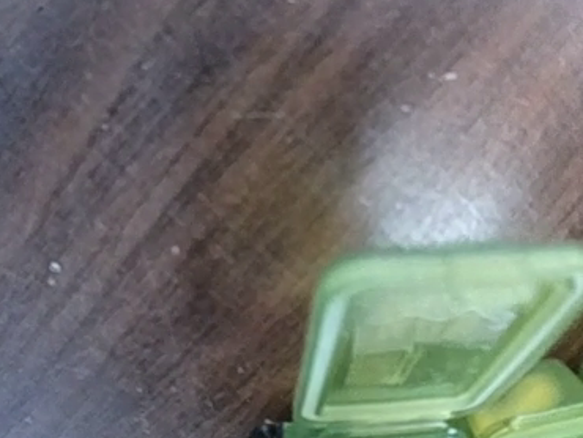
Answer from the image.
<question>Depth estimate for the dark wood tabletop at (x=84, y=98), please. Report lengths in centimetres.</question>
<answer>The dark wood tabletop at (x=84, y=98) sits about 8 centimetres away.</answer>
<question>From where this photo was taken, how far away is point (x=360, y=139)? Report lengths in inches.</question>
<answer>I'd estimate 4 inches.</answer>
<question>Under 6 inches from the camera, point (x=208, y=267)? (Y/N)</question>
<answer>Y.</answer>
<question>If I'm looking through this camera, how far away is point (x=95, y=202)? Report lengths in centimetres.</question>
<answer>Estimated at 9 centimetres.</answer>
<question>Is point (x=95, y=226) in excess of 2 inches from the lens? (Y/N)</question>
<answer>Y.</answer>
